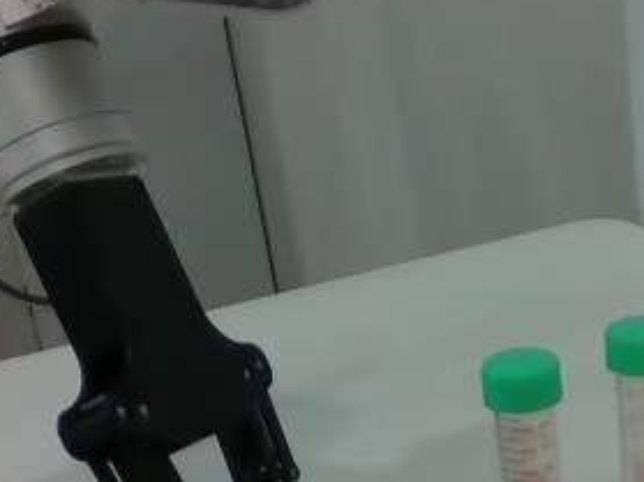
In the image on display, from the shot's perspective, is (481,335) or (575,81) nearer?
(481,335)

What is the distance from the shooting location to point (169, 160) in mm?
1770

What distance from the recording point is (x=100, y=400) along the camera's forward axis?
18.39 inches

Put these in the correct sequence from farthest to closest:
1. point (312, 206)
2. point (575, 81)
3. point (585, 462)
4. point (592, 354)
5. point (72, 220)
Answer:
point (312, 206) > point (575, 81) > point (592, 354) > point (585, 462) > point (72, 220)

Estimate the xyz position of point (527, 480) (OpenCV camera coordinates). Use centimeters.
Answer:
(5.6, 6.6, 37.6)

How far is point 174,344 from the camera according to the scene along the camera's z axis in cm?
47.0

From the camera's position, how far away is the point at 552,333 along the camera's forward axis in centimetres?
73.5

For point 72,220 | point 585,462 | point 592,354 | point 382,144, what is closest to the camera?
point 72,220

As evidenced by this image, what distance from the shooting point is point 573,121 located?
1.109 meters

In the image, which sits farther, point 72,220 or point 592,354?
point 592,354

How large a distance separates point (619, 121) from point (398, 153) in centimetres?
41.5

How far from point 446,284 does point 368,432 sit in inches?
8.36

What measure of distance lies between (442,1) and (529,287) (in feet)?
1.693

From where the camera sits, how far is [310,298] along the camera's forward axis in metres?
0.843

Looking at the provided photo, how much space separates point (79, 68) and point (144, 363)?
99 mm

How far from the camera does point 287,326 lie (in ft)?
2.617

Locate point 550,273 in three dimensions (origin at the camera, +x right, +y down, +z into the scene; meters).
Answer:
(0.137, 0.019, 0.831)

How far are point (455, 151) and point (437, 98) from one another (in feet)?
0.174

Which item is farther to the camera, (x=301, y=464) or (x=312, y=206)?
(x=312, y=206)

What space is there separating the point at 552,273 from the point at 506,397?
475 millimetres

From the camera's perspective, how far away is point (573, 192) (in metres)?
1.136

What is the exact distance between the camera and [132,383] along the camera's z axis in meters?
0.460

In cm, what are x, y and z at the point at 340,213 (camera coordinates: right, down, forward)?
(2.1, -3.2, 162.6)
